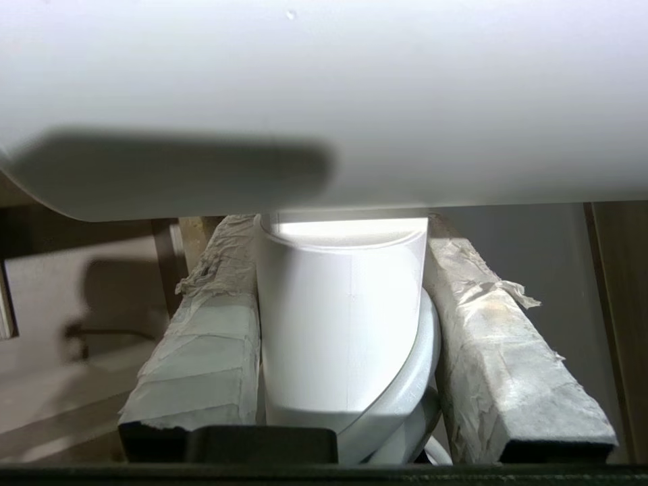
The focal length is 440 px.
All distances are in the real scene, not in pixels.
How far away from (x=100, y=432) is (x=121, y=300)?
0.23m

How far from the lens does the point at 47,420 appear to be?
27.14 inches

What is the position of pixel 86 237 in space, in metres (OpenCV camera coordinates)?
(-0.424, -0.010, 0.755)

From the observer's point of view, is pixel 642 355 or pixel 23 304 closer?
pixel 23 304

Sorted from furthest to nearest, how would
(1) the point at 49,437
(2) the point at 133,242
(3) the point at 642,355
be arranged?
(3) the point at 642,355 → (2) the point at 133,242 → (1) the point at 49,437

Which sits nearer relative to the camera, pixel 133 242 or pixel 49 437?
pixel 49 437

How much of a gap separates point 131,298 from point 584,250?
41.80 inches

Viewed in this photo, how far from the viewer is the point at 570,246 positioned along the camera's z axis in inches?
42.81

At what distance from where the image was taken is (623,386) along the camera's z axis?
117.7 cm

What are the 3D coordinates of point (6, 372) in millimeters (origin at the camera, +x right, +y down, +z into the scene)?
(-512, 210, 675)

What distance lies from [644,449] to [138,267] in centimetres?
132.8

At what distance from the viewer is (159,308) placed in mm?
820

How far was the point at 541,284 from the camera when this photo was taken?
1.12 meters

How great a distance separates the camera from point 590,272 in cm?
112.5

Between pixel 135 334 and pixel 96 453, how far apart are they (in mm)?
225

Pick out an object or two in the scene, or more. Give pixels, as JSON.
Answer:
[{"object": "dryer", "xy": [343, 324]}]

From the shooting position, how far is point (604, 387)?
111.1 centimetres

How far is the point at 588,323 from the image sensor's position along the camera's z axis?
1.09 metres
